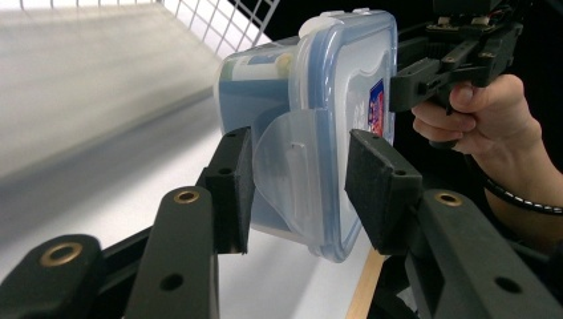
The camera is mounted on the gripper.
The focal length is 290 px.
Tell me the distance between the camera and the spot at pixel column 105, row 257.
(1) 38mm (2) 112mm (3) 22mm (4) 65mm
(4)

Tell me the distance between the camera and the spot at pixel column 331, row 59.
(1) 311mm (2) 105mm (3) 181mm
(2)

Tell me the distance between the camera and the spot at pixel column 409, row 80.
(1) 701mm (2) 168mm (3) 343mm
(2)

Tell me the distance between the camera and the spot at pixel column 86, row 120.
(1) 238mm (2) 167mm
(1)

Tell me the distance between the camera and the spot at pixel column 312, row 165.
(1) 431mm (2) 227mm (3) 818mm (4) 120mm
(4)

Tell me the distance between the camera and the spot at pixel column 171, row 39.
(1) 66mm (2) 360mm (3) 205mm (4) 116mm
(2)

What's the as-the-crow-flies distance from the spot at pixel column 171, row 39 to the spot at pixel column 409, row 80?
(1) 200mm (2) 305mm
(2)

